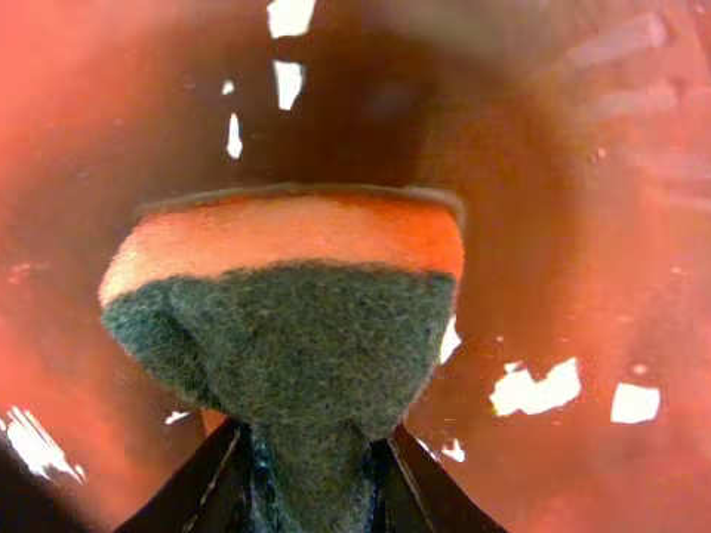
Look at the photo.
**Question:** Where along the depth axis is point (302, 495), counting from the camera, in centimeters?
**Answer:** Looking through the camera, point (302, 495) is about 8.2 centimeters away.

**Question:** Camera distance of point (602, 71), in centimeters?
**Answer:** Along the camera's viewing axis, point (602, 71) is 8.3 centimeters out.

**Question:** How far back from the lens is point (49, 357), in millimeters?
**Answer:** The range from the camera to point (49, 357) is 96 millimeters.

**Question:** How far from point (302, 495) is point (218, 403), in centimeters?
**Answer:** Point (302, 495) lies at a distance from point (218, 403) of about 2.3 centimeters.

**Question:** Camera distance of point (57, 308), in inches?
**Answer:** Relative to the camera, point (57, 308) sits at a depth of 3.6 inches.

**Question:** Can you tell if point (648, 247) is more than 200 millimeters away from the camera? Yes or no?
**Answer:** no

